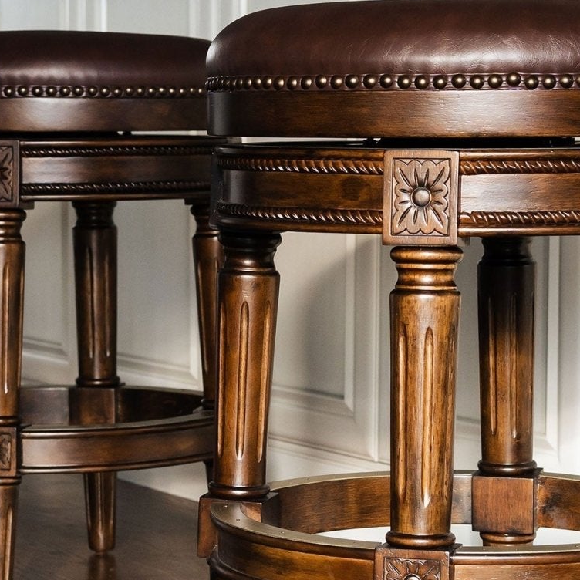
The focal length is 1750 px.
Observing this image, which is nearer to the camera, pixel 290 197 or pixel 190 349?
pixel 290 197

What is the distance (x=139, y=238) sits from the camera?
2.68 metres

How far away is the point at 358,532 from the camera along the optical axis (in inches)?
84.2

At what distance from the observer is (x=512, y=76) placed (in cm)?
122

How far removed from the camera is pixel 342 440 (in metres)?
2.24

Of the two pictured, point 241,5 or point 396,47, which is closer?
point 396,47

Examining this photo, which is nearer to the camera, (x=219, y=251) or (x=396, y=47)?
(x=396, y=47)

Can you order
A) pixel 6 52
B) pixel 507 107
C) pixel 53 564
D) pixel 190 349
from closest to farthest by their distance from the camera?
pixel 507 107
pixel 6 52
pixel 53 564
pixel 190 349

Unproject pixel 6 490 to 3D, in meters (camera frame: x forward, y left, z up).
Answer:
(1.79, 0.29, -0.21)

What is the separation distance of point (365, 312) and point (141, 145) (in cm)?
49

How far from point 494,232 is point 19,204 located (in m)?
0.67

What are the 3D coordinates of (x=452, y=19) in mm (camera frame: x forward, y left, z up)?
(1225, -112, 186)

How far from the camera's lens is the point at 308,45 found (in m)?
1.27

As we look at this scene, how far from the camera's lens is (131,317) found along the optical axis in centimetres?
270

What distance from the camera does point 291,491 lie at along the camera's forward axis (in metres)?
1.49

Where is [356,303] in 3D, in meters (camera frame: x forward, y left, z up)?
(2.21, -0.08, -0.02)

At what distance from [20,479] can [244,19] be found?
64cm

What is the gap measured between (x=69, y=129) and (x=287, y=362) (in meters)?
0.69

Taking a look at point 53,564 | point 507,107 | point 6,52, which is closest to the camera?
point 507,107

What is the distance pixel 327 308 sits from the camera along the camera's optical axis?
2.27 meters

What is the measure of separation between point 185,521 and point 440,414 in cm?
118

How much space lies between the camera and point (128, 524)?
234cm

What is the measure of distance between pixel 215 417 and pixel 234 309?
1.39ft
